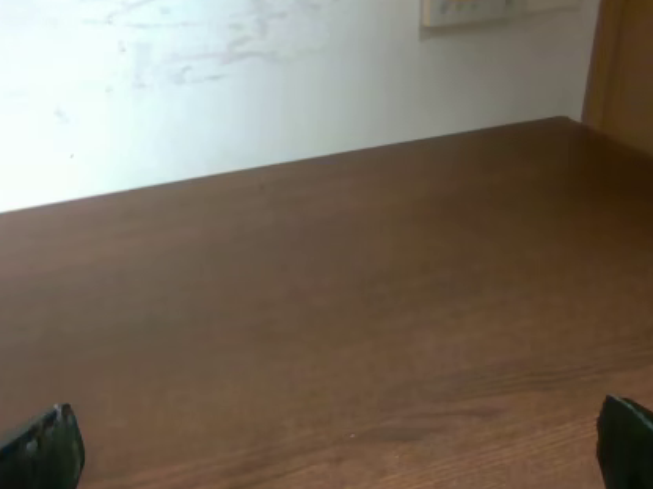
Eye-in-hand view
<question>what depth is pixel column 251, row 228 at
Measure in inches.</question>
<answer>Depth: 19.7 inches.</answer>
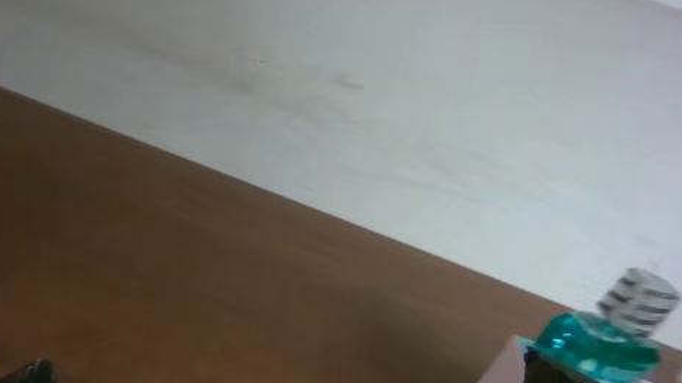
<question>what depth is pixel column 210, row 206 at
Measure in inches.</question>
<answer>Depth: 21.2 inches.</answer>
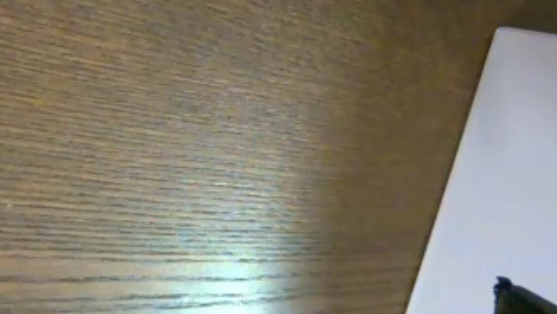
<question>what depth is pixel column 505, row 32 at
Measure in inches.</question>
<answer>Depth: 8.0 inches.</answer>
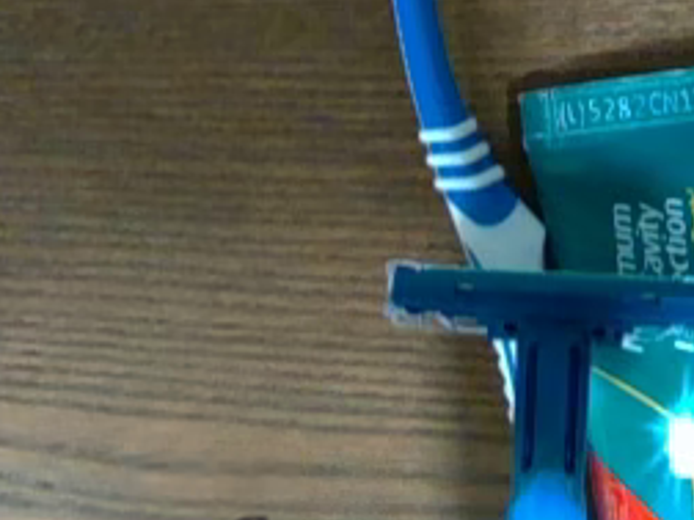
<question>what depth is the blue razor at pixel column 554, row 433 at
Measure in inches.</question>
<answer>Depth: 4.3 inches.</answer>
